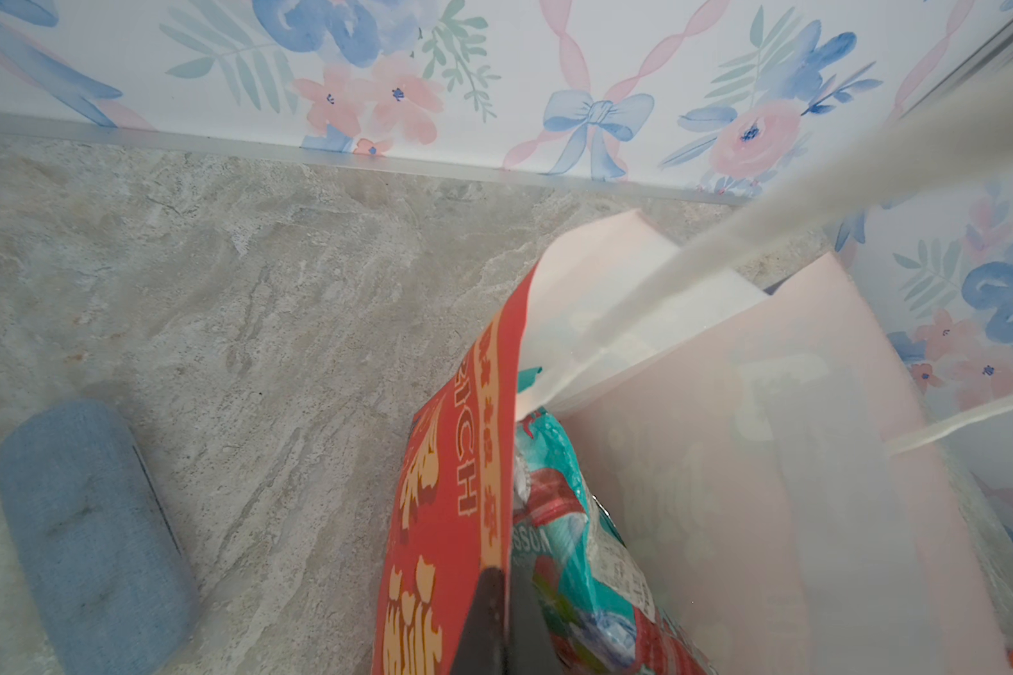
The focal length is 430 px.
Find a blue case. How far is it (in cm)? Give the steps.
Location: (111, 583)
Endpoints: (38, 414), (149, 674)
Size in pixels = √((149 − 38)² + (674 − 414)²) = 283 px
True size ≈ 15.8 cm
Distance = focal length × true size / size in pixels = 430 × 15.8 / 283 = 24.0 cm
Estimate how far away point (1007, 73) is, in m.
0.561
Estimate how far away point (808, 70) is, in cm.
54.5
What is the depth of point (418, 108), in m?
0.467
